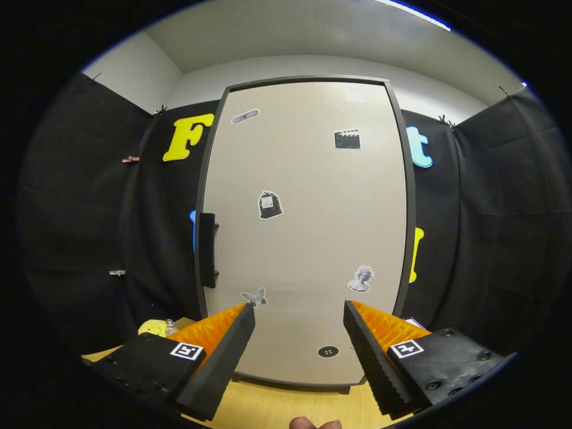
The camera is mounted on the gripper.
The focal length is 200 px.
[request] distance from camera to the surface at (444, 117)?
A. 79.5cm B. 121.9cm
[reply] A
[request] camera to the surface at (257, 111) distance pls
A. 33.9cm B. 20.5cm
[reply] A
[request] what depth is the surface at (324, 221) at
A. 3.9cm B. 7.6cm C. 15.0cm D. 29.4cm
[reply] D
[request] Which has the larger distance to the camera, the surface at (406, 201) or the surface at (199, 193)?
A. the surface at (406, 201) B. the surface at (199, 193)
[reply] B
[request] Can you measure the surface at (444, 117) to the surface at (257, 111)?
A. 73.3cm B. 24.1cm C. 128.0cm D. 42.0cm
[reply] C
